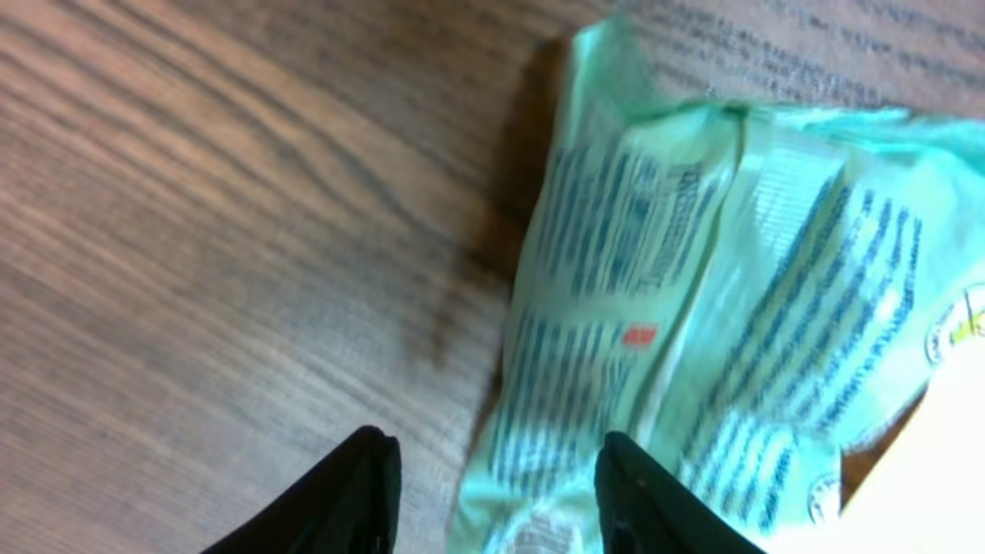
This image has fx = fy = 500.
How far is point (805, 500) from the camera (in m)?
0.113
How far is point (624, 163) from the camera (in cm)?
9.5
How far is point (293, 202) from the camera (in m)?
0.104
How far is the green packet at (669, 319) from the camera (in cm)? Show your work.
Real size ≈ 8.7 cm
Endpoints: (516, 280), (924, 384)
Size in the image = √((924 − 516)² + (384 − 280)²) = 421 px
Depth = focal length × real size ÷ size in the image = 500 × 8.7 ÷ 421 = 10.3 cm
